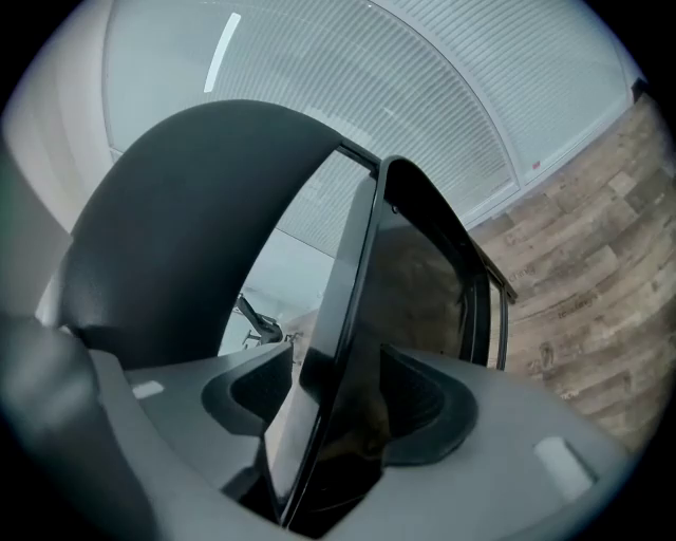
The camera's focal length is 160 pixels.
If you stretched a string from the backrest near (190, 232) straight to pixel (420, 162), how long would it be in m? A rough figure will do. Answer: approx. 0.80 metres
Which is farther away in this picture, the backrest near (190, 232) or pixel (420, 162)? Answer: pixel (420, 162)
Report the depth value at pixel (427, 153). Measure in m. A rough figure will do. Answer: approx. 0.54 metres
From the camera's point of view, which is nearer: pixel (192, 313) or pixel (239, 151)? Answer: pixel (192, 313)
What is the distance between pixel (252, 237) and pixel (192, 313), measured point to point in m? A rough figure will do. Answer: approx. 0.08 metres
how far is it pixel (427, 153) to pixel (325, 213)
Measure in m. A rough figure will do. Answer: approx. 0.59 metres
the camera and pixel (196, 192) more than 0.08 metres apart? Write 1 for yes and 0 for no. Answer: 1
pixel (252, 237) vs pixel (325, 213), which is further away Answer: pixel (325, 213)
